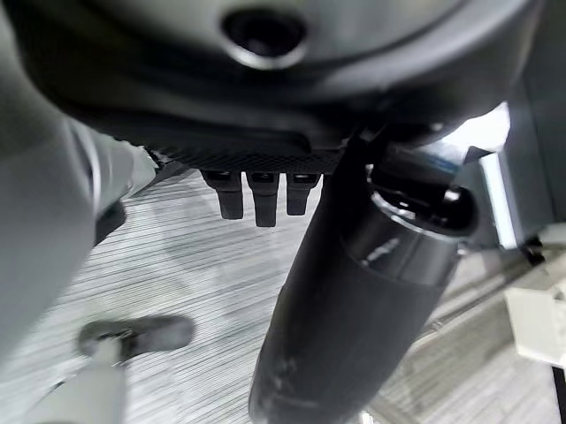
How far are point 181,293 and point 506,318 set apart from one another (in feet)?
3.729

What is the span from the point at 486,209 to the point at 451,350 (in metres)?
0.450

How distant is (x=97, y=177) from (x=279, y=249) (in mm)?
456

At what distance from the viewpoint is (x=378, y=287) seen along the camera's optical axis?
0.057 meters

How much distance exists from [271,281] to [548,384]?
1362mm

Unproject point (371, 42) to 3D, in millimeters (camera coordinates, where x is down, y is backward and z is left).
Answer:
(-28, -42, -12)

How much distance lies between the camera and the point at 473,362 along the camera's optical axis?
88.9 centimetres

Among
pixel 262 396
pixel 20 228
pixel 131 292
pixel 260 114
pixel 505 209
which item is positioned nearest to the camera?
pixel 260 114

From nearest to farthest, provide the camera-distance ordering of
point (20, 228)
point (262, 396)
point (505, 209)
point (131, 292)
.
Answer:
point (262, 396), point (20, 228), point (131, 292), point (505, 209)

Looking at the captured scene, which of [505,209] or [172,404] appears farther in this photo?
[505,209]

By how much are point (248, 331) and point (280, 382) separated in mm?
576

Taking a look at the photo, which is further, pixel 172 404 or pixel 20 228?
pixel 172 404

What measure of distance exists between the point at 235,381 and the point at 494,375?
92.2cm

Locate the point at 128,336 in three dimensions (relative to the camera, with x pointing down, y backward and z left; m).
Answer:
(0.215, -0.502, 0.313)

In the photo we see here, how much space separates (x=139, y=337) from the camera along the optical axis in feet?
1.673

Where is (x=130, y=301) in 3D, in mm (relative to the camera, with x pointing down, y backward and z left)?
(152, -515, 317)

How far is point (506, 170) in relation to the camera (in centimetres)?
77.1

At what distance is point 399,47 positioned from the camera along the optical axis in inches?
1.66

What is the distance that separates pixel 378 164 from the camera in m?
0.063

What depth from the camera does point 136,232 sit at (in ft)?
1.722

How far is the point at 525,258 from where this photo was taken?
1.074 m

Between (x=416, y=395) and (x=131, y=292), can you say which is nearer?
(x=131, y=292)

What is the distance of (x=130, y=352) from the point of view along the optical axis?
495mm
